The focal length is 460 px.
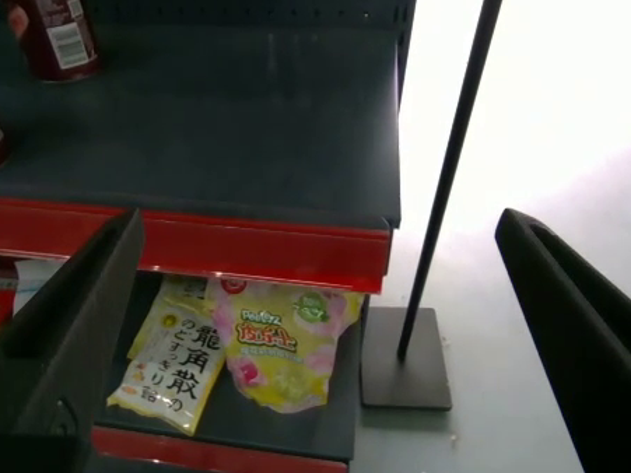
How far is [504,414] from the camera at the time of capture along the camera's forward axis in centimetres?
120.0

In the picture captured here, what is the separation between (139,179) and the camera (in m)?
0.293

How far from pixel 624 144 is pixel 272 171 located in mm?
2019

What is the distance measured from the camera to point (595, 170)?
1.786 meters

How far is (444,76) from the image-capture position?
2.155 m

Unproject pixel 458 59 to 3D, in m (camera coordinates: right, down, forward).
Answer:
(0.670, -0.836, 2.236)

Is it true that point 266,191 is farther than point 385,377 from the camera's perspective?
No

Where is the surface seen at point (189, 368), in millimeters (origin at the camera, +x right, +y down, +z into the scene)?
(-175, 184, 624)

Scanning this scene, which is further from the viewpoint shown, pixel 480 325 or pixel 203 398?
pixel 480 325

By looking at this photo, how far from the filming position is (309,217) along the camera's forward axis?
27.0cm

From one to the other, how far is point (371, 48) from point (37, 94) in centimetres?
30.5

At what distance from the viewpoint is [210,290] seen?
1.776 ft

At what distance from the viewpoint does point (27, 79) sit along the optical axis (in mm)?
404

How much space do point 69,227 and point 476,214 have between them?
1529 mm

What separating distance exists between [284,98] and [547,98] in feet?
6.639

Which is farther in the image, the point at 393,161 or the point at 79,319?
the point at 393,161

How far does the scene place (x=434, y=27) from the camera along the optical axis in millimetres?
2427

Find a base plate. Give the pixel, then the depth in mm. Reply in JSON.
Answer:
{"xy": [407, 378], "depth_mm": 1175}
